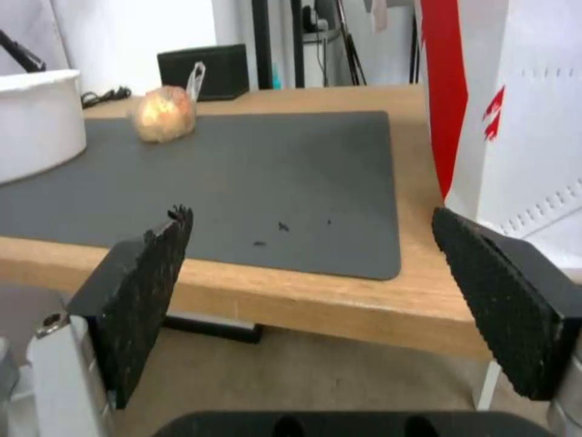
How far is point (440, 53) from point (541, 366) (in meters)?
0.196

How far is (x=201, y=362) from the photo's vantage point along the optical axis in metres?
1.182

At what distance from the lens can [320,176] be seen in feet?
1.202

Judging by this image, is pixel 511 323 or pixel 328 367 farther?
pixel 328 367

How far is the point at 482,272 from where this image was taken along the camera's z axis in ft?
0.315

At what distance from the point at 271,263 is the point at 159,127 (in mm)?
338

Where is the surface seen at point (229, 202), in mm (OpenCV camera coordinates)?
(-71, -14, 334)

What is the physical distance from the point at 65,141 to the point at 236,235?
0.345m

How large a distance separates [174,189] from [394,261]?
0.272 metres

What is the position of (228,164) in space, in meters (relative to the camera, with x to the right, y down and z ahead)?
(-0.090, -0.057, 0.418)

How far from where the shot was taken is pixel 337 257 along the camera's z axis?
24.9 centimetres

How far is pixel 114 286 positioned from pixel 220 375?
45.58 inches

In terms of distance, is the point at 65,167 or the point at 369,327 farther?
the point at 65,167

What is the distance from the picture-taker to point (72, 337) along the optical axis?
0.066 metres

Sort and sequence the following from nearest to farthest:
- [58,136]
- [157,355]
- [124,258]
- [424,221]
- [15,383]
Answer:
[15,383], [124,258], [424,221], [58,136], [157,355]

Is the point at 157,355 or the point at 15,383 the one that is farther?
the point at 157,355

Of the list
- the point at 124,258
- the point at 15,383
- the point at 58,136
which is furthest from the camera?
the point at 58,136

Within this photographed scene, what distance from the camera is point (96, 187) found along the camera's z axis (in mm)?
397

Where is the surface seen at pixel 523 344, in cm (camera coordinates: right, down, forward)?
(6.2, 2.5, 7.8)

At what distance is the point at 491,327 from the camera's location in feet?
0.300

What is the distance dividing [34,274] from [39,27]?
94.7 centimetres

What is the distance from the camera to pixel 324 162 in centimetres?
39.5

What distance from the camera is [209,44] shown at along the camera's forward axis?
0.852 meters
